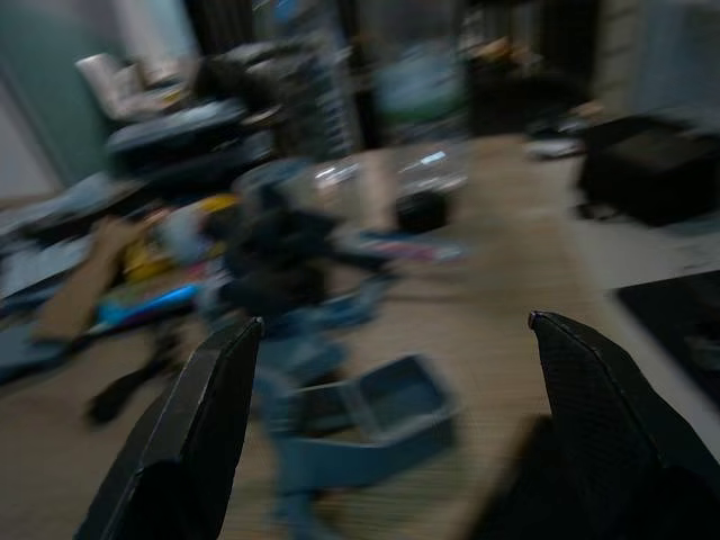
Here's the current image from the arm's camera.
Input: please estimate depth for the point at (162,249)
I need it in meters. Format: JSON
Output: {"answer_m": 0.447}
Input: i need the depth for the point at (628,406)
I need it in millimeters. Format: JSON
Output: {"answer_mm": 71}
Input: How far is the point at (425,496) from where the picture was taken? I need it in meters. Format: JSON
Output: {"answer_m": 0.212}
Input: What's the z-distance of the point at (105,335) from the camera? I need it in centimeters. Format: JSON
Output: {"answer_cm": 40.2}
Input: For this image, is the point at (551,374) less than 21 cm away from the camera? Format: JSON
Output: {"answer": true}
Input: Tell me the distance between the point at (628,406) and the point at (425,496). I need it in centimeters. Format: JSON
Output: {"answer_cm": 16.6}
